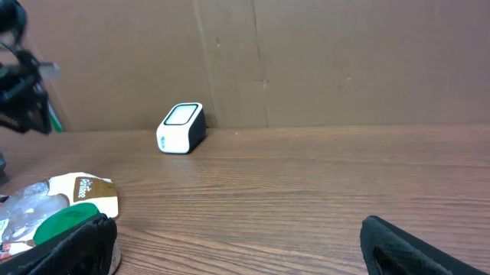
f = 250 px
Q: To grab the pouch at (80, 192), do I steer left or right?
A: left
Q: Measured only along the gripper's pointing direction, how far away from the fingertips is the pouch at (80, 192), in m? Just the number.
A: 0.259
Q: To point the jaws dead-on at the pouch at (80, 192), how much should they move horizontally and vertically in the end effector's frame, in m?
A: left: 0.270, down: 0.182
